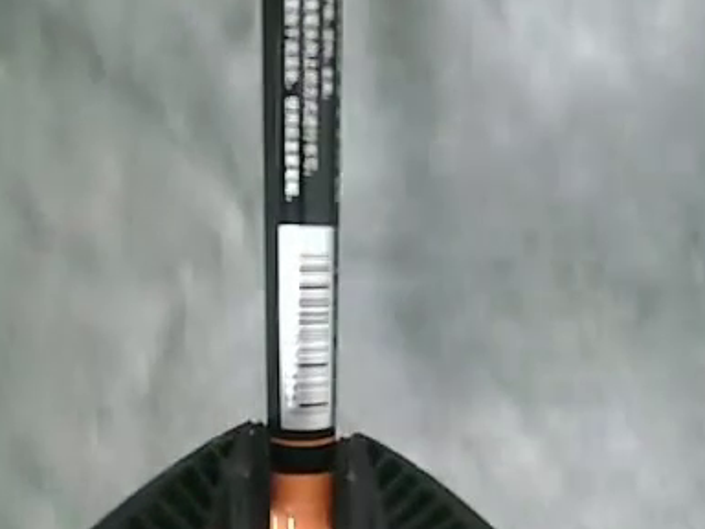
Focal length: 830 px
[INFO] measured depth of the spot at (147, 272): 15.3 centimeters.
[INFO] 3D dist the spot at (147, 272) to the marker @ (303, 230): 4.7 centimeters.
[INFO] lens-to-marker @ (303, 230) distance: 11.7 centimeters.
